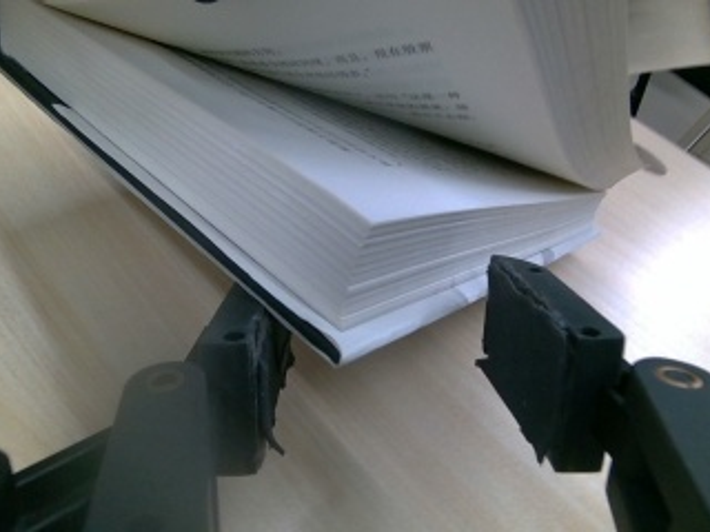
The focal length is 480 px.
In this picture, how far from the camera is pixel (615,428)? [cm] Approx. 7.2cm
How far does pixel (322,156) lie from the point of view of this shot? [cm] Approx. 8.5cm
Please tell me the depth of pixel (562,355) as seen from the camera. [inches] Approx. 3.0in
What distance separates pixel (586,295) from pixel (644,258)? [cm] Approx. 7.3cm
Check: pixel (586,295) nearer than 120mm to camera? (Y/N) N
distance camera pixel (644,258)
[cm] Approx. 27.6cm
